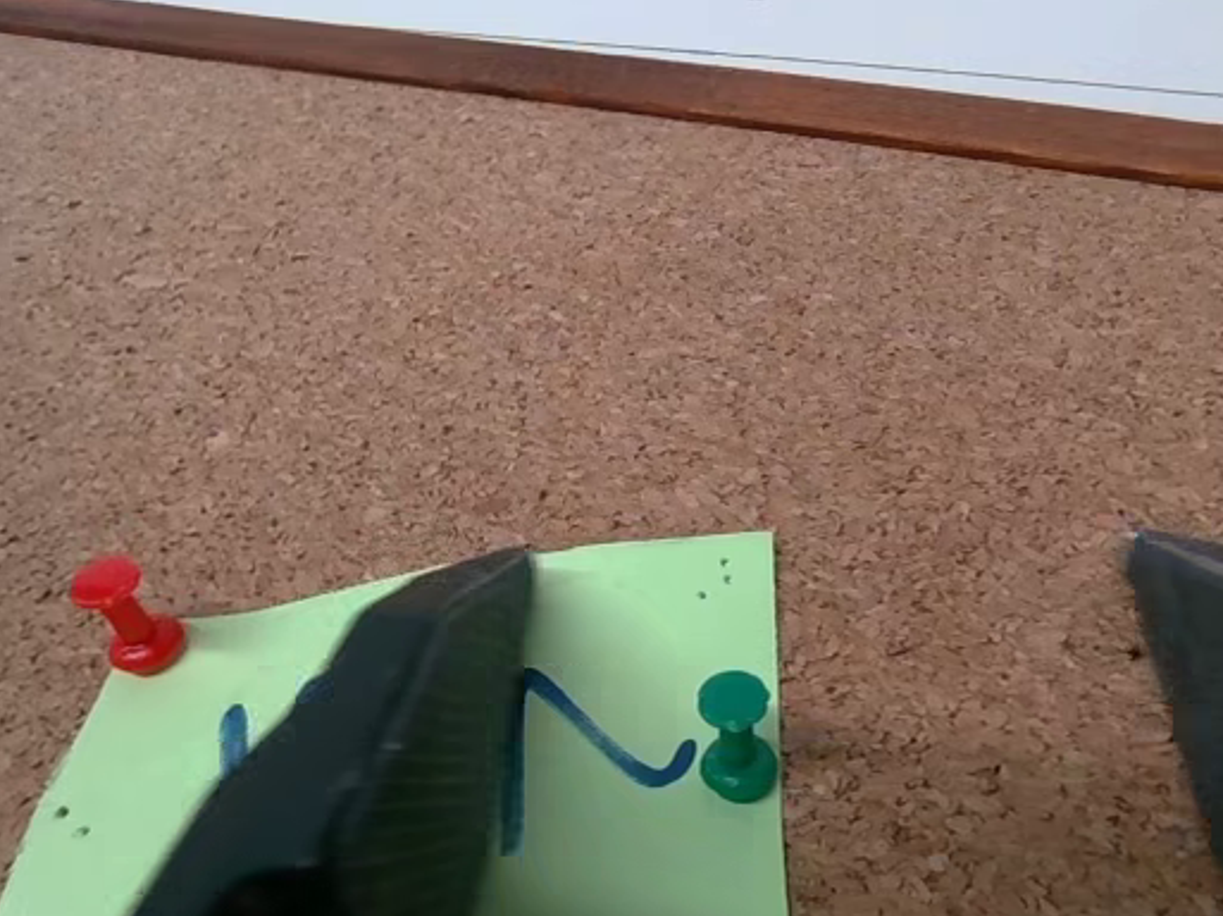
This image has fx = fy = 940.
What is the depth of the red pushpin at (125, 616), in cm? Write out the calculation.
True span: about 1.4 cm
Opposite edges: (87, 567), (166, 669)
Apparent span = sqrt((166 - 87)^2 + (669 - 567)^2) = 129 px
Distance = focal length * true span / apparent span = 940 * 1.4 / 129 = 10.2 cm
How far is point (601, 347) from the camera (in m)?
0.14
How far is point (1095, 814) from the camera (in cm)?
9.0
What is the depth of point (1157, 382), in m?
0.13
